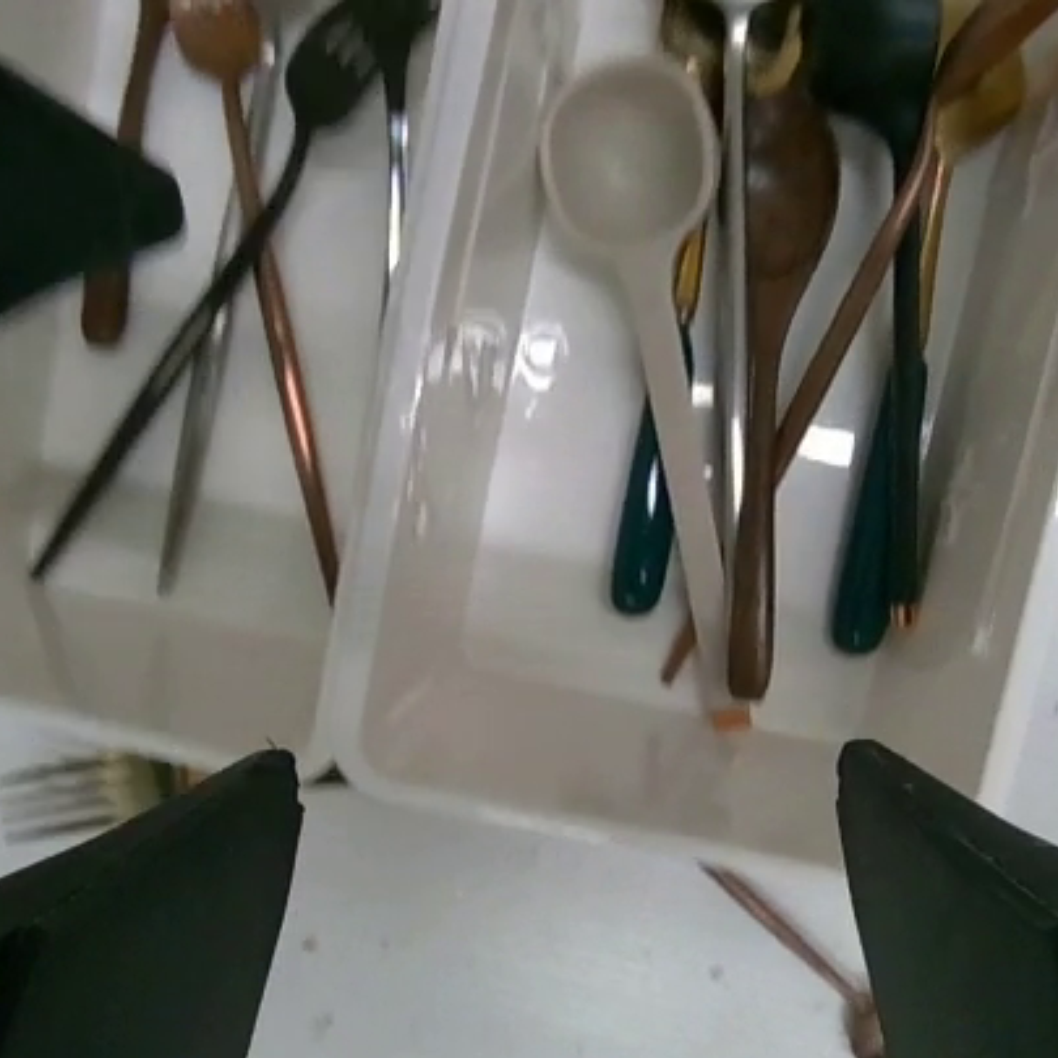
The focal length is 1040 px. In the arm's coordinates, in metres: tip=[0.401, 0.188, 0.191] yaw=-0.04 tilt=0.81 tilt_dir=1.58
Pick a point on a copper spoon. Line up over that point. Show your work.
Copper spoon: at (207, 45)
Where the gripper would land: (615, 665)
Error right in the image: about -0.111 m
Error up in the image: about 0.176 m
Image right, in the arm's axes = (cos(yaw), sin(yaw)) = (cos(-0.04), sin(-0.04)) = (0.999, -0.040)
Image up, in the arm's axes = (-sin(yaw), cos(yaw)) = (0.040, 0.999)
Move = error right * image right + error up * image up = -0.111 * (0.999, -0.040) + 0.176 * (0.040, 0.999) = (-0.104, 0.180) m
Goal = tip + move = (0.401, 0.188) + (-0.104, 0.180) = (0.297, 0.368) m
Distance to move = sqrt((-0.104)^2 + 0.180^2) = 0.208 m
Lined up before moving (within 0.02 m)? 0.208 >= 0.02, so no
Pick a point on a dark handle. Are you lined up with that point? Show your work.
Dark handle: at (641, 560)
Where the gripper would land: (615, 665)
Error right in the image: about 0.008 m
Error up in the image: about 0.030 m
Image right, in the arm's axes = (cos(yaw), sin(yaw)) = (cos(-0.04), sin(-0.04)) = (0.999, -0.040)
Image up, in the arm's axes = (-sin(yaw), cos(yaw)) = (0.040, 0.999)
Move = error right * image right + error up * image up = 0.008 * (0.999, -0.040) + 0.030 * (0.040, 0.999) = (0.009, 0.030) m
Goal = tip + move = (0.401, 0.188) + (0.009, 0.030) = (0.410, 0.218) m
Distance to move = sqrt(0.009^2 + 0.030^2) = 0.031 m
Lined up (within 0.02 m)? 0.031 >= 0.02, so no
